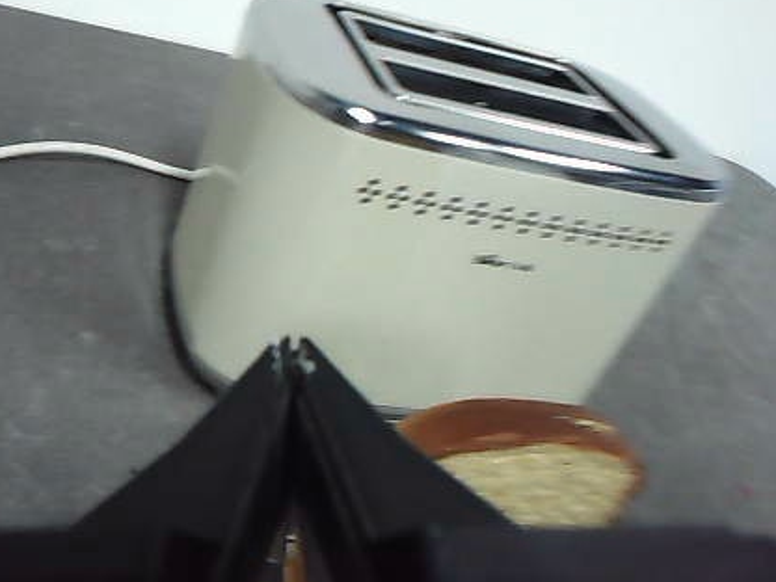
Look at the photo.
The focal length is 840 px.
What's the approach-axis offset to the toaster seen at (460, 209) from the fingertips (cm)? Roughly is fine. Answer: 23 centimeters
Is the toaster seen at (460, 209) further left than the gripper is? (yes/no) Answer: no
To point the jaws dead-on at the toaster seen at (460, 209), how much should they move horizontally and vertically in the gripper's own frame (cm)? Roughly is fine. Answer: right by 7 centimeters / down by 6 centimeters
